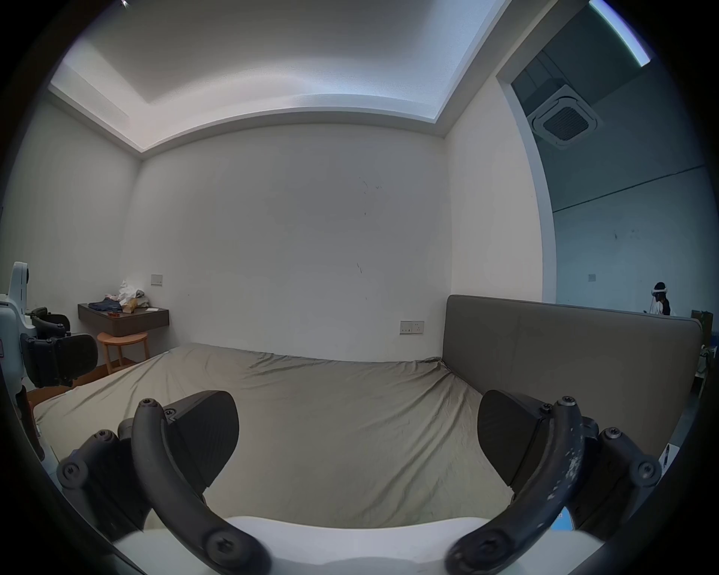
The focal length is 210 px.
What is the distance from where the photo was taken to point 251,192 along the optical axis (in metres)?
1.371

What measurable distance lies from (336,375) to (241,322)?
2.613 feet

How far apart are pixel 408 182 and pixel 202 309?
6.094 ft

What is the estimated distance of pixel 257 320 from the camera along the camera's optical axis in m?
1.387

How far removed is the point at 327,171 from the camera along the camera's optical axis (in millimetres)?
1408

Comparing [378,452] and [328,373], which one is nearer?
[378,452]

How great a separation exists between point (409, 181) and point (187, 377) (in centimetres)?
192.1

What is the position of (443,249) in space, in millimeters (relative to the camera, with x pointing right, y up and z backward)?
(610, 282, -1462)

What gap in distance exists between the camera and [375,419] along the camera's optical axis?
2.459ft

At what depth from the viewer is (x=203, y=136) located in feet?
4.143

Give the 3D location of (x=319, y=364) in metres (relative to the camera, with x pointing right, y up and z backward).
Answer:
(-0.264, -0.498, -1.320)

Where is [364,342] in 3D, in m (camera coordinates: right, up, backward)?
(0.037, -0.375, -1.435)

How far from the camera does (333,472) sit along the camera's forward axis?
455mm

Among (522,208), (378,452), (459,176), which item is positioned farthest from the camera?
(459,176)

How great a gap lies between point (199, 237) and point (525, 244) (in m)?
2.103

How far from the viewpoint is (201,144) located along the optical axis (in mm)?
1308

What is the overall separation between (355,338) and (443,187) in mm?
1318

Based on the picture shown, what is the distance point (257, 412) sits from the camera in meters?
0.705

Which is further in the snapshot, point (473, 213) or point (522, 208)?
point (473, 213)

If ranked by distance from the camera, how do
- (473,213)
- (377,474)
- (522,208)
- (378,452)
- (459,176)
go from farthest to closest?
(459,176), (473,213), (522,208), (378,452), (377,474)

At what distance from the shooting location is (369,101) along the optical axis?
1306 mm

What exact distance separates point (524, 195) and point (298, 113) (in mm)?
1632

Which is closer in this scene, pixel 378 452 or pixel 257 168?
pixel 378 452
